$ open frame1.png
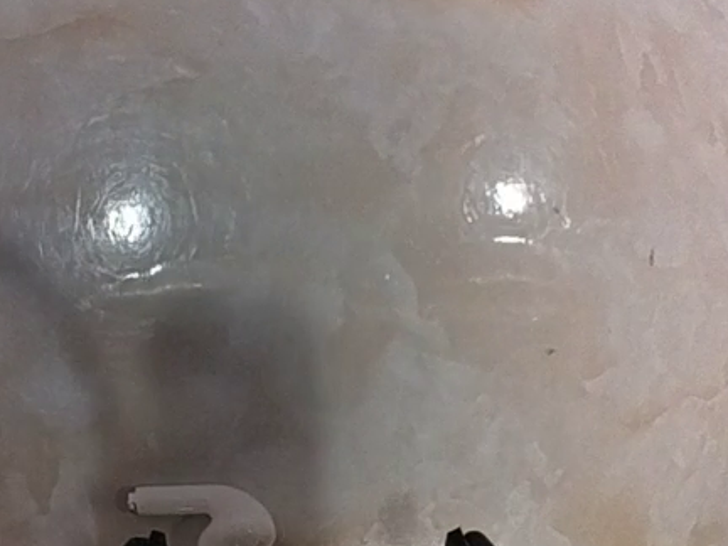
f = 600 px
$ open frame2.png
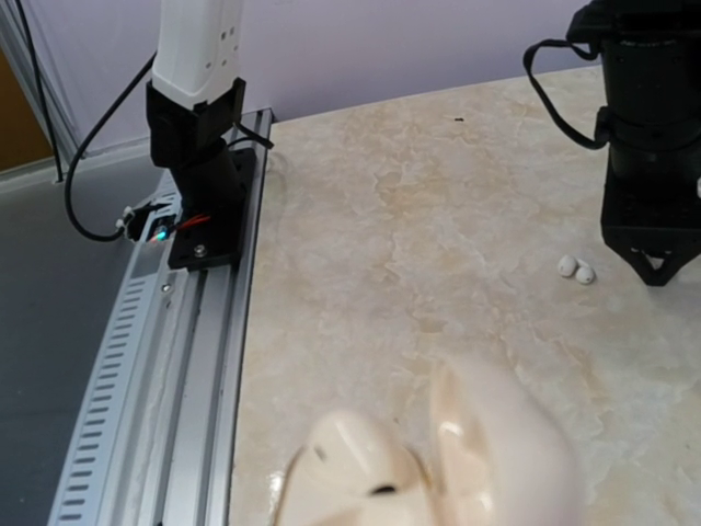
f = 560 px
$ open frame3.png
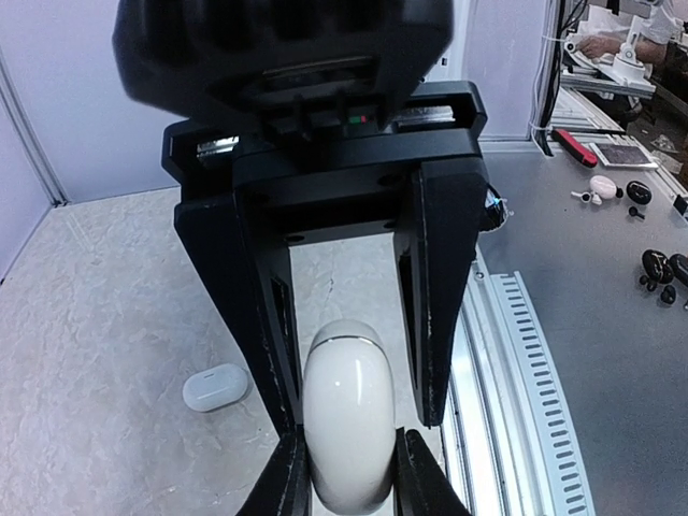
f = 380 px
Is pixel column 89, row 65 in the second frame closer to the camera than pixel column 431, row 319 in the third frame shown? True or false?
False.

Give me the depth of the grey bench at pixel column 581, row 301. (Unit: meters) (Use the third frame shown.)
0.386 meters.

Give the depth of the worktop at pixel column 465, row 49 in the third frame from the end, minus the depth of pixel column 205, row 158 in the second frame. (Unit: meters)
-0.370 meters.

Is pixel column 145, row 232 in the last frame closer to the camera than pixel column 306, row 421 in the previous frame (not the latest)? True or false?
False.

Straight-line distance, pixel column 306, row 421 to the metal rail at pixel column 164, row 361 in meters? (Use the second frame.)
0.135 meters.

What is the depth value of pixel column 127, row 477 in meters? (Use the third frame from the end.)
0.117 meters.

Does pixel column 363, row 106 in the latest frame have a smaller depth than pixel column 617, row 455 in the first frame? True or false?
True.

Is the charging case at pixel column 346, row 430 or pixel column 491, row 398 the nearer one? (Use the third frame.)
The charging case at pixel column 346, row 430.

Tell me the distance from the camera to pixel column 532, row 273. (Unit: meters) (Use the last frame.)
0.424 meters.

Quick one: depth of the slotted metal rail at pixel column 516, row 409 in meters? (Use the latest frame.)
0.312 meters.

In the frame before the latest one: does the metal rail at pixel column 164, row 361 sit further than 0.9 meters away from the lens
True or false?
False.

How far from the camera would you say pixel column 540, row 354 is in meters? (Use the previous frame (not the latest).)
0.359 meters.

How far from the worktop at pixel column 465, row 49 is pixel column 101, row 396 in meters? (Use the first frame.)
0.122 meters.

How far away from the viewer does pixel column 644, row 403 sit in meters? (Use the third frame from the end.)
0.159 meters.

